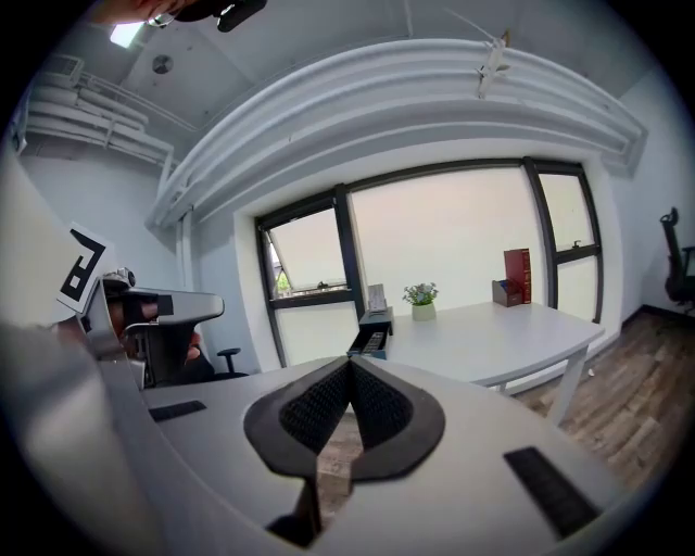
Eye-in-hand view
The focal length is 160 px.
[request] closer one? pixel <228, 357> / the box at <370, 329>
[reply] Pretty sure it's the box at <370, 329>.
[request] Let me know the depth of pixel <332, 202>. (in cm)
[reply] It's roughly 126.6 cm from the lens.
[request] camera to pixel <474, 267> distance pls
(in cm)
[reply] Estimated at 106.5 cm.
